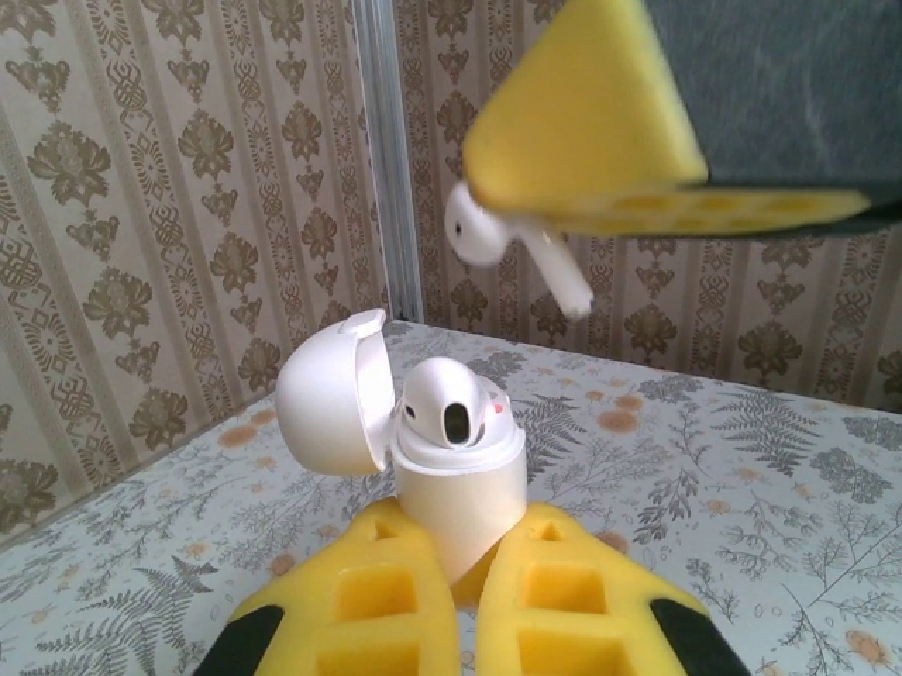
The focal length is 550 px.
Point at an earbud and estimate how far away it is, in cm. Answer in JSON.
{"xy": [446, 400], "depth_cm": 8.4}
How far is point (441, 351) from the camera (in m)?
0.76
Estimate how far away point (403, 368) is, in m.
0.72
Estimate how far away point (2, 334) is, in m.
0.47
